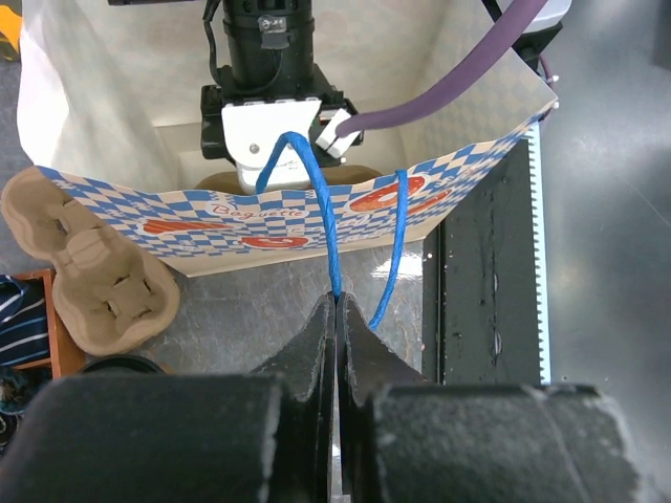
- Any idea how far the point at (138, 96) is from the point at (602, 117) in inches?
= 22.5
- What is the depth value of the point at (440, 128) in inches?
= 15.8
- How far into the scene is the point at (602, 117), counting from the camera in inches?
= 21.9
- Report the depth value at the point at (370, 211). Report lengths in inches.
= 11.3
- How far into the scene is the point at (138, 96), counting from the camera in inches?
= 13.8
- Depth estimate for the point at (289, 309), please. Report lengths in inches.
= 18.1
